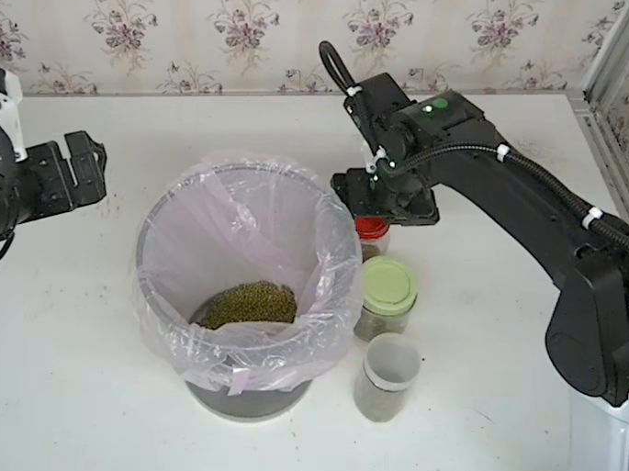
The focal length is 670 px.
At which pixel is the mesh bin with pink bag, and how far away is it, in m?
(247, 282), 0.952 m
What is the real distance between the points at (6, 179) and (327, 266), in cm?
32.5
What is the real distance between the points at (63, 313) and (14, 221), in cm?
44.8
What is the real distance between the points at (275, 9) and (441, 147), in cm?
59.0
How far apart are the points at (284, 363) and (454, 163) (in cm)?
24.3
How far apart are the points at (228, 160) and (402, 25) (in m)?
0.54
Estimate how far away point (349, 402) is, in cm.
88.1
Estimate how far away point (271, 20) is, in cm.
116.3
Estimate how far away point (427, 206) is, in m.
0.82
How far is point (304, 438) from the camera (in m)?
0.85
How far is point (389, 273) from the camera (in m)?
0.89
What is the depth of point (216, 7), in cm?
114.1
